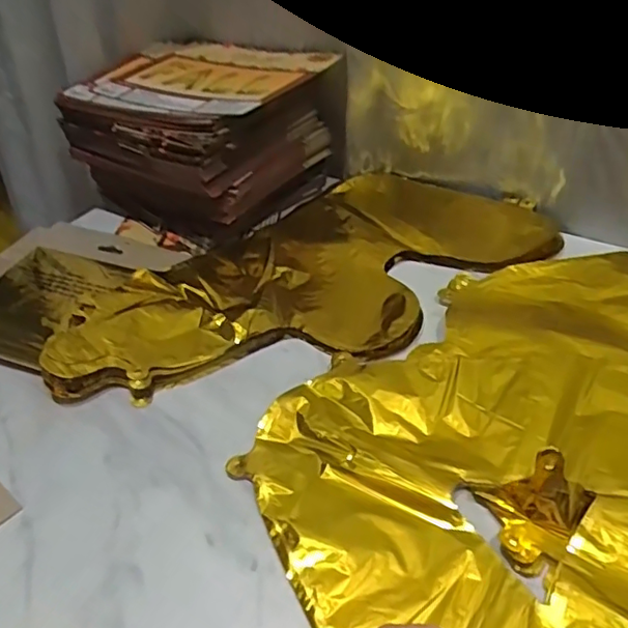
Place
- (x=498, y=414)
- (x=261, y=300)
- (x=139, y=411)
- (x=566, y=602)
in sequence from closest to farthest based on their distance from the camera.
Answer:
1. (x=566, y=602)
2. (x=498, y=414)
3. (x=139, y=411)
4. (x=261, y=300)

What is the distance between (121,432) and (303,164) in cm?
32.0

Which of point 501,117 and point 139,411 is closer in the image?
point 139,411

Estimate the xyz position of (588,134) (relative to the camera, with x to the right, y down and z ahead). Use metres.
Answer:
(0.227, -0.149, 0.506)

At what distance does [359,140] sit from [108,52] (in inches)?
10.59

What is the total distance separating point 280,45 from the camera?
633 millimetres

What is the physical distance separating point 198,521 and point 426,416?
0.512ft

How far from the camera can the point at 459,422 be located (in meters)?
0.389

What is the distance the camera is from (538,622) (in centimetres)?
29.4

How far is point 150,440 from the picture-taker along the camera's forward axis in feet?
1.330

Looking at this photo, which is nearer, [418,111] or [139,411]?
[139,411]

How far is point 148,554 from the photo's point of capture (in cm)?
34.2

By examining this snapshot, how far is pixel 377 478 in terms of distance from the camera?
360 mm

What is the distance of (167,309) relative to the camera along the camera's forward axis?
48.8 cm

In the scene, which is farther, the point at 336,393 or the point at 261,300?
the point at 261,300

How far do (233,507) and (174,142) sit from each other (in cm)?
30.8

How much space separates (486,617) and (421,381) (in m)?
0.153

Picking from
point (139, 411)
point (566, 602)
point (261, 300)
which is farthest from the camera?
point (261, 300)

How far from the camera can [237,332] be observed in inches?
18.55

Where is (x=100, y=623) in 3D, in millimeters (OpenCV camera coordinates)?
(-111, 160, 315)

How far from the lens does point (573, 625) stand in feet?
0.951

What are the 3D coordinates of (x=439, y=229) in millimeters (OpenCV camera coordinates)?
(135, -90, 653)

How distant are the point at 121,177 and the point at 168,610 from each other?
0.435 metres
